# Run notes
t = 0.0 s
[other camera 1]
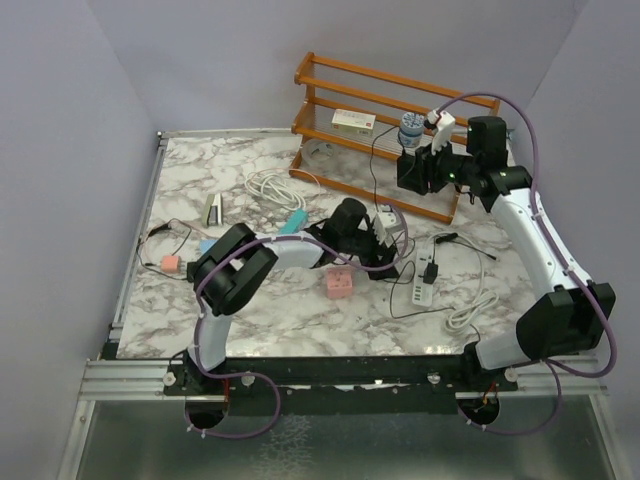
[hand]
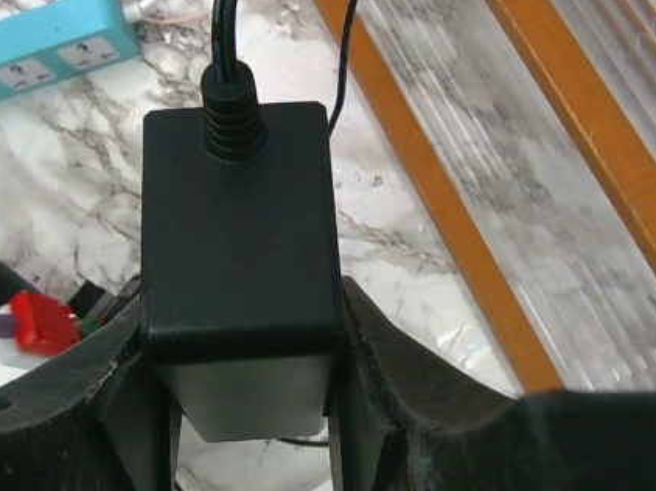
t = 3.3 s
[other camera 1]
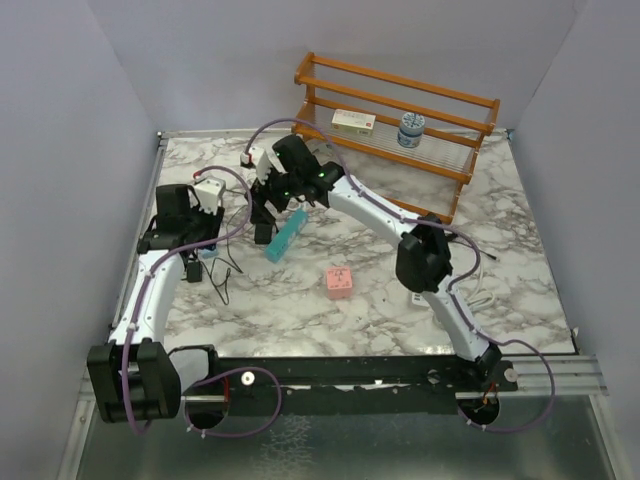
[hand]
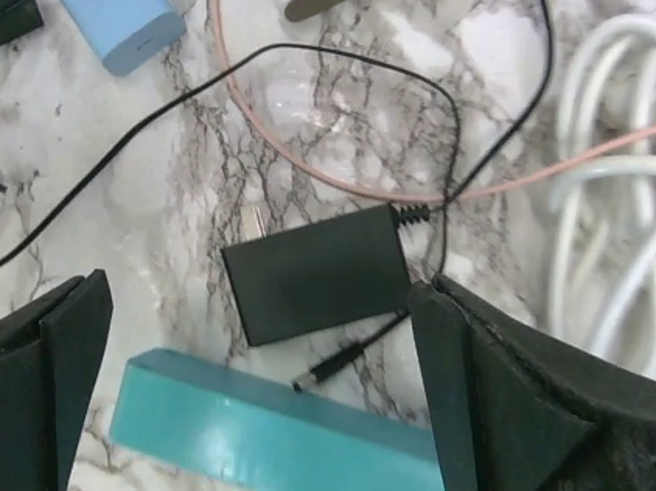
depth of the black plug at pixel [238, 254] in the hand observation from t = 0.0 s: 9.3 centimetres.
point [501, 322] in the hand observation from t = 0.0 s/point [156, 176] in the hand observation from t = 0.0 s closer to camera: Point [156, 176] in the hand observation from t = 0.0 s.
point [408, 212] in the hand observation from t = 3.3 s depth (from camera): 27.9 centimetres.
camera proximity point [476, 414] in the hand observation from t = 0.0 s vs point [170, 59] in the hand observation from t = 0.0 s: Point [476, 414] in the hand observation from t = 0.0 s.
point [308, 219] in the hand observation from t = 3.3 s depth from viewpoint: 28.2 centimetres.
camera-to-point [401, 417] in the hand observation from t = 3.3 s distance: 27.6 centimetres.
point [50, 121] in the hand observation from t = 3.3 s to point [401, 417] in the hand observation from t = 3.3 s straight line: 21.8 centimetres.
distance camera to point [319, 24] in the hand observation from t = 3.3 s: 28.6 centimetres.
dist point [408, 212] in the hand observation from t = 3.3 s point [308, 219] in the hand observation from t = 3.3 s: 4.5 centimetres.
